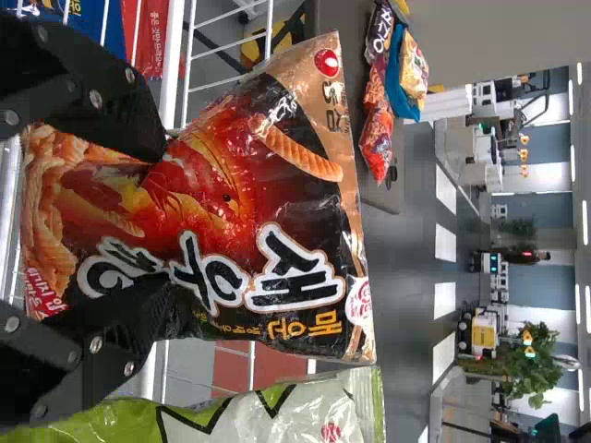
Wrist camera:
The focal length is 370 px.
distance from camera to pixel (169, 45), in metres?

0.290 m

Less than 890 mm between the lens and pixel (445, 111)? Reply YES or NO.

NO

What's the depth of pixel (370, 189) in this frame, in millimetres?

1149 mm

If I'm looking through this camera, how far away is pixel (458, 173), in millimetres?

6615 mm

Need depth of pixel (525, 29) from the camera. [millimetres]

1456 mm

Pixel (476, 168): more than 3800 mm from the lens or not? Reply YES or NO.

YES

